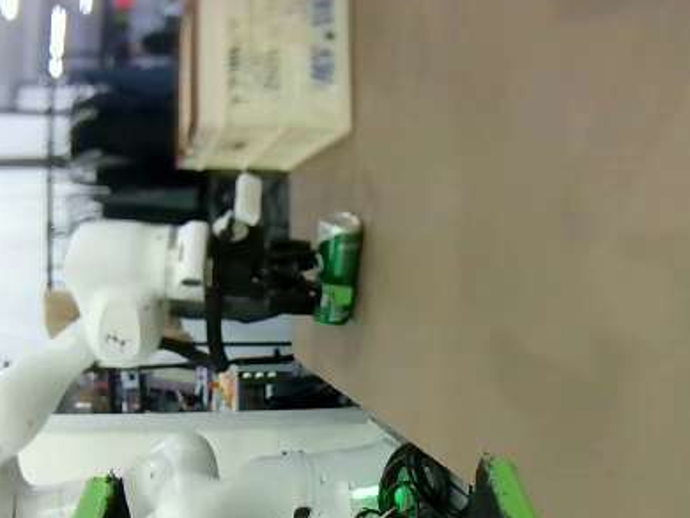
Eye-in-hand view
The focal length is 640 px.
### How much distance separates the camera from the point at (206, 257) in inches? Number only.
28.3

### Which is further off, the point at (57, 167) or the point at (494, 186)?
point at (57, 167)

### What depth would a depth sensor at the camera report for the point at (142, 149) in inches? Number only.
75.6

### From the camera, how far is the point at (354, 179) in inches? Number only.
32.0

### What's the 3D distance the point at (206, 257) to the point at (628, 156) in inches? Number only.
19.8

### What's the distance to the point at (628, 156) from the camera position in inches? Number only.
13.0

